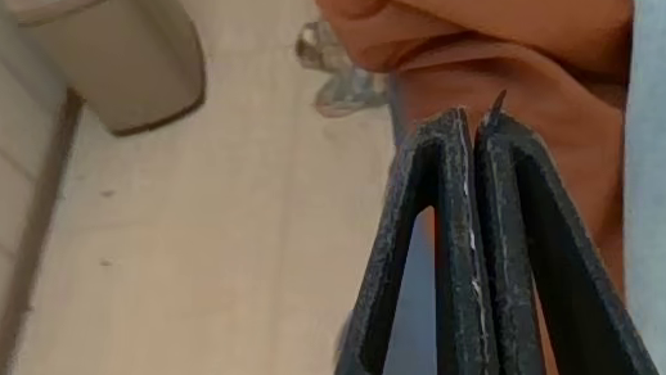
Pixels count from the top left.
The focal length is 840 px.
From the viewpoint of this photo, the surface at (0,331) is 133.6 cm away.
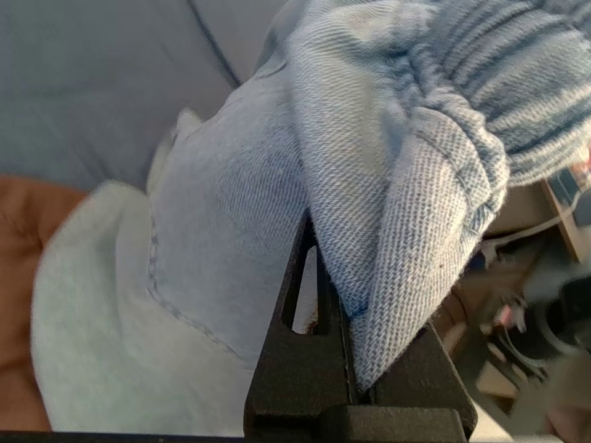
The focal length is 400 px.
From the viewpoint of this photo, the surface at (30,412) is 33.4 cm away.
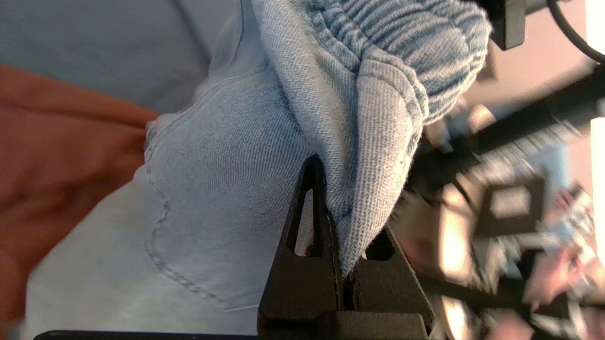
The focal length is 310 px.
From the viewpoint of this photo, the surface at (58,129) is 35.3 cm away.
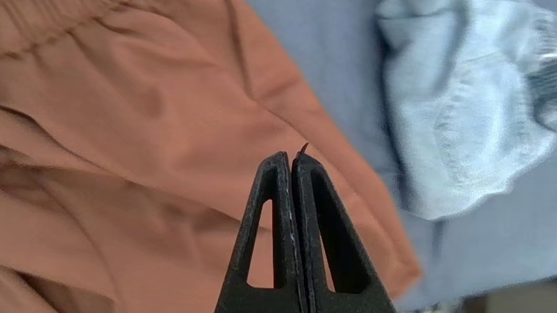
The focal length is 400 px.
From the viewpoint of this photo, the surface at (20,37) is 22.5 cm away.
